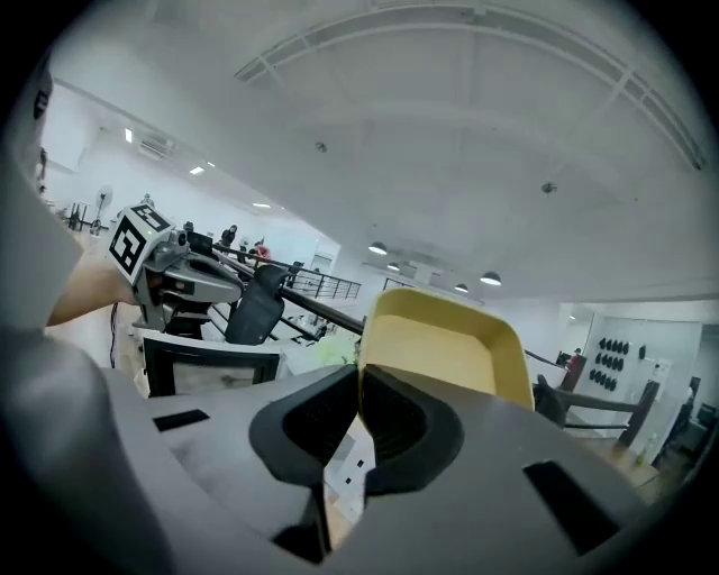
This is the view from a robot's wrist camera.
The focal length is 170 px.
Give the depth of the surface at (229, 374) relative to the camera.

36.9 cm

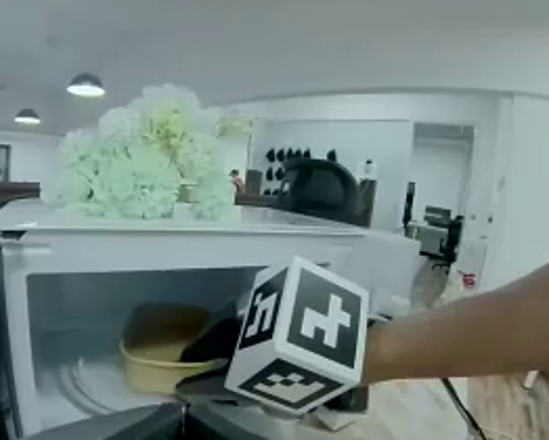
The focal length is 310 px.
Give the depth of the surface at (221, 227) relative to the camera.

25.2 cm

